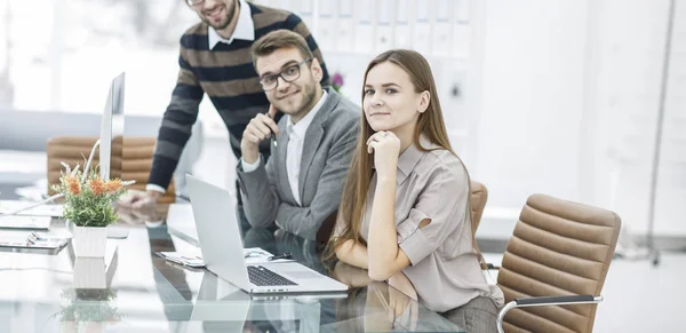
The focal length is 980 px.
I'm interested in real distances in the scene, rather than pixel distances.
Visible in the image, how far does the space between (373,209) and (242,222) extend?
3.38ft

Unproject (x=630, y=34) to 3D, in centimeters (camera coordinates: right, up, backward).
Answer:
(187, 86, -636)

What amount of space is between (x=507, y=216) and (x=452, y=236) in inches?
166

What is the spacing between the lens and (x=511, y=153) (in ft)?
22.0

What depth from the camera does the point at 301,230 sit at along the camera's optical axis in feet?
9.57

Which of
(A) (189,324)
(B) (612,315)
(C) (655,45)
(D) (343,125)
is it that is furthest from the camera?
(C) (655,45)

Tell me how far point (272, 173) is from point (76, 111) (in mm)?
3470

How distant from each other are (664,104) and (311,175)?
12.9ft

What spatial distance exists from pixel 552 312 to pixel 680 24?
4.09m

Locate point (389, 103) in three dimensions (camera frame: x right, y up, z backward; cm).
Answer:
(12, 16, -246)

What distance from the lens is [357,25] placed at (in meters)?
6.24

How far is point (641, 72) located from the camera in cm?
637

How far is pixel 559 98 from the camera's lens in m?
6.64

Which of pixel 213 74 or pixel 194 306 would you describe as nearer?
pixel 194 306

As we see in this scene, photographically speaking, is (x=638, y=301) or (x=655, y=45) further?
(x=655, y=45)

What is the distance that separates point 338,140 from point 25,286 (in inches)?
49.4

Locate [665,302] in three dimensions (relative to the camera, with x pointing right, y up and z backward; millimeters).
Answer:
(1745, -735, -5281)

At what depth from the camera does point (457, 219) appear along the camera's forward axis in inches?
93.5

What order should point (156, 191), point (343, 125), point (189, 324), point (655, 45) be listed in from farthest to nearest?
point (655, 45) → point (156, 191) → point (343, 125) → point (189, 324)

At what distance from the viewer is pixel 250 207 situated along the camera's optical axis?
314 centimetres

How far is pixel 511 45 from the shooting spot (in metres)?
6.60

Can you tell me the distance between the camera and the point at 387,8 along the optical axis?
20.4ft

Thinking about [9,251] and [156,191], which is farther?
[156,191]
